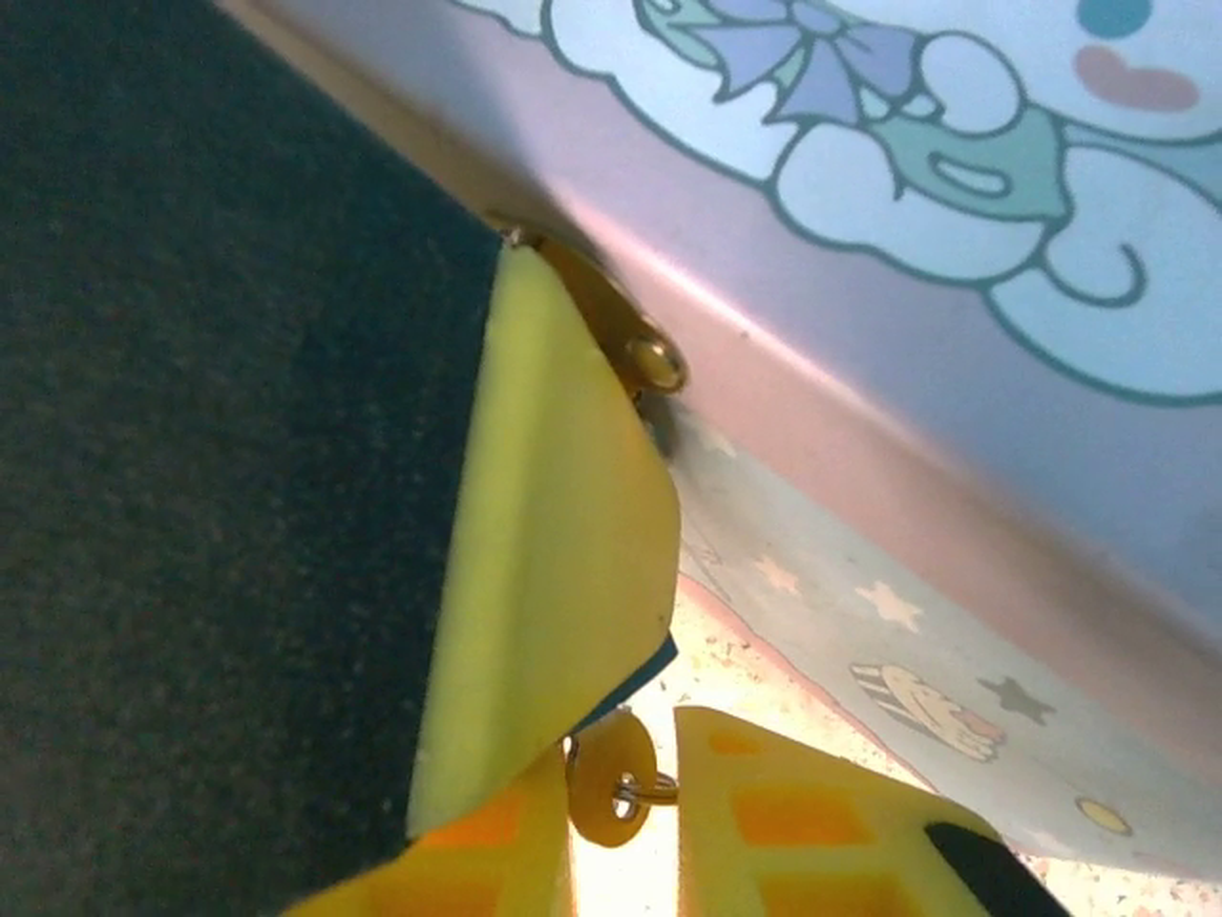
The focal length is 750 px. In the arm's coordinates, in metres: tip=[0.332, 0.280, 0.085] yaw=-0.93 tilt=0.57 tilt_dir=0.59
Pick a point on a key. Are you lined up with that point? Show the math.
Key: pixel (615, 788)
Spot straight below the gripper: (624, 744)
Error right in the image ≈ -0.002 m
Error up in the image ≈ -0.004 m
Image right, in the arm's axes = (cos(yaw), sin(yaw)) = (cos(-0.93), sin(-0.93)) = (0.598, -0.802)
Image up, in the arm's axes = (-sin(yaw), cos(yaw)) = (0.802, 0.598)
Move = error right × image right + error up × image up = -0.002 × (0.598, -0.802) + (-0.004) × (0.802, 0.598) = (-0.004, -0.001) m
New position = tip + move = (0.332, 0.280) + (-0.004, -0.001) = (0.328, 0.279) m
Distance to move = √((-0.004)² + (-0.001)²) = 0.004 m
Lined up (within 0.02 m)? 0.004 < 0.02, so yes
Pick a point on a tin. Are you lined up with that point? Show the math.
Tin: pixel (917, 287)
Spot straight below the gripper: (624, 744)
Error right in the image ≈ 0.023 m
Error up in the image ≈ 0.045 m
Image right, in the arm's axes = (cos(yaw), sin(yaw)) = (cos(-0.93), sin(-0.93)) = (0.598, -0.802)
Image up, in the arm's axes = (-sin(yaw), cos(yaw)) = (0.802, 0.598)
Move = error right × image right + error up × image up = 0.023 × (0.598, -0.802) + 0.045 × (0.802, 0.598) = (0.050, 0.008) m
New position = tip + move = (0.332, 0.280) + (0.050, 0.008) = (0.382, 0.288) m
Distance to move = √(0.050² + 0.008²) = 0.051 m
Lined up (within 0.02 m)? 0.051 ≥ 0.02, so no
